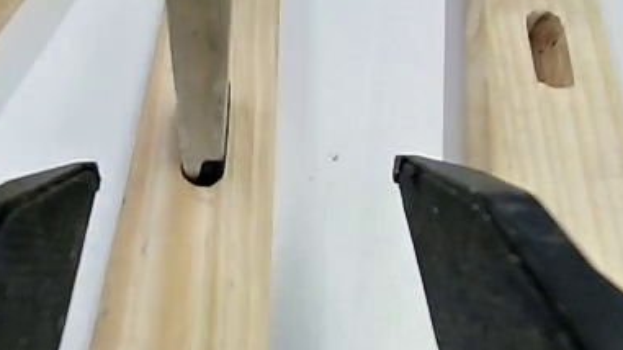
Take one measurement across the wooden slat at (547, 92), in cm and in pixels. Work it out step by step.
True size ~ 4.5 cm
Endpoints: (466, 109), (615, 79)
Size in pixels = sqrt((615 - 466)**2 + (109 - 79)**2) = 152 px
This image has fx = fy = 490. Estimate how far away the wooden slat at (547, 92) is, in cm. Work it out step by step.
Depth = focal length * true size / size in pixels = 490 * 4.5 / 152 = 14.5 cm
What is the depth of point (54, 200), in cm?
8.2
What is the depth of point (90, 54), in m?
0.176
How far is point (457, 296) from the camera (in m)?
0.077
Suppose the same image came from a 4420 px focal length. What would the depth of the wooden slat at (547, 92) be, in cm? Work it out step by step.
Depth = focal length * true size / size in pixels = 4420 * 4.5 / 152 = 130.9 cm
